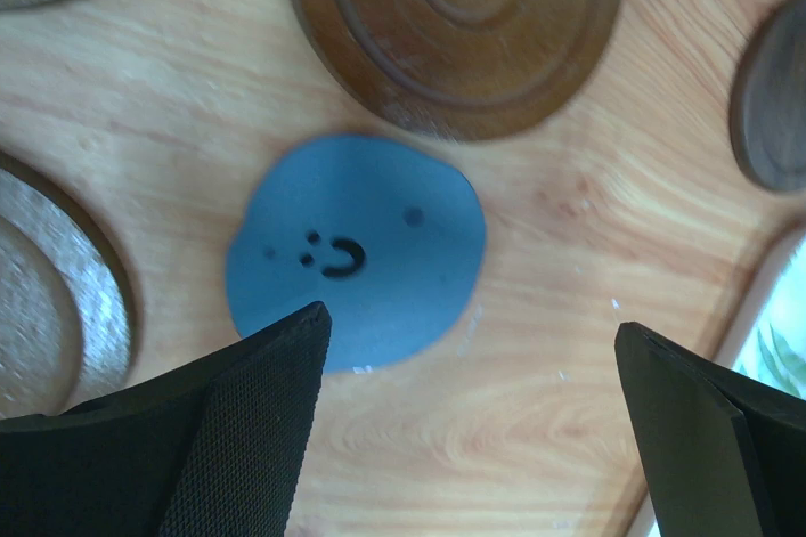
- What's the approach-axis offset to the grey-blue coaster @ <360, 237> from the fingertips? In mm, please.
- Looks like 31mm.
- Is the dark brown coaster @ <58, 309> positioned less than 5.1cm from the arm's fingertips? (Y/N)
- N
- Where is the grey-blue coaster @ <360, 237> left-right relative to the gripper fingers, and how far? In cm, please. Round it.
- Probably 4cm to the left.
